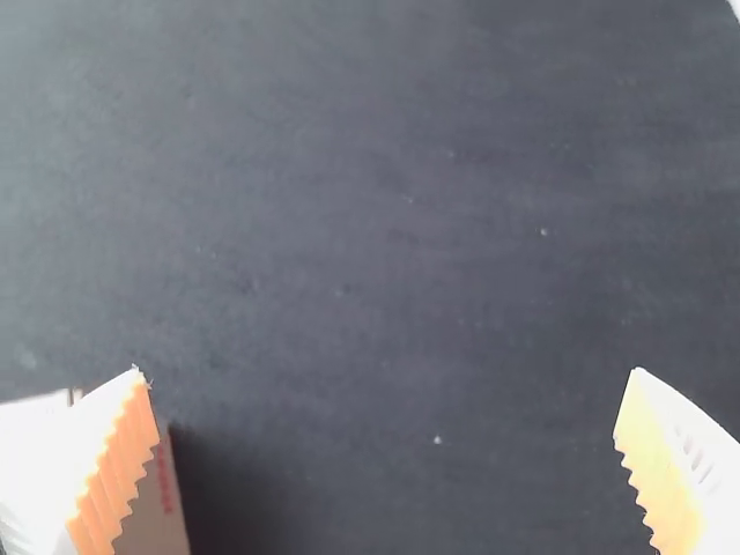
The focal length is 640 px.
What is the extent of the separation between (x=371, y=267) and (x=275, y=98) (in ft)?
0.477

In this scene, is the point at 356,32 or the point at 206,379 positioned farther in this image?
the point at 356,32

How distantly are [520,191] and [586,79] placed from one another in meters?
0.100

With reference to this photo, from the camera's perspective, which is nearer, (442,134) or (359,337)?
(359,337)

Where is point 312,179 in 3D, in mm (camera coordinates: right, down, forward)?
(-40, -68, 380)

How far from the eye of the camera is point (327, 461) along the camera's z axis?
31.9 cm

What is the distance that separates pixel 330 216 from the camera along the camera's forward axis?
0.369m

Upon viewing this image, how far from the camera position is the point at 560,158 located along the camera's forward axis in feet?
1.173

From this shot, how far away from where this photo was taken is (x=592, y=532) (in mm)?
281

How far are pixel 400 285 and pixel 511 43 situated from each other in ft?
0.620

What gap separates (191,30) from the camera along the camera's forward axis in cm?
45.5

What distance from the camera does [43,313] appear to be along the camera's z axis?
0.386 m

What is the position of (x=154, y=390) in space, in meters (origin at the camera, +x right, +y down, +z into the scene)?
(-0.132, 0.058, 0.350)

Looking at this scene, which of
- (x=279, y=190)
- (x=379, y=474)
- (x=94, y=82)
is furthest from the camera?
(x=94, y=82)

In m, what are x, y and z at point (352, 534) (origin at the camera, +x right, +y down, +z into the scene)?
(-0.014, 0.124, 0.303)

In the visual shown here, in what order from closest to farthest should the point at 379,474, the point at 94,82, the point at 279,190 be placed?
the point at 379,474 → the point at 279,190 → the point at 94,82

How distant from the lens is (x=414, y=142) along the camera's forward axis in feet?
1.238

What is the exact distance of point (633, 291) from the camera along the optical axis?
0.321 m

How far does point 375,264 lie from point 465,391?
8.7 centimetres

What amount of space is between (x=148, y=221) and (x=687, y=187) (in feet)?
1.120

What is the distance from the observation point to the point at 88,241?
0.398 metres

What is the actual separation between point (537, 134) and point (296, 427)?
0.722ft

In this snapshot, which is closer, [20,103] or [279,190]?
[279,190]
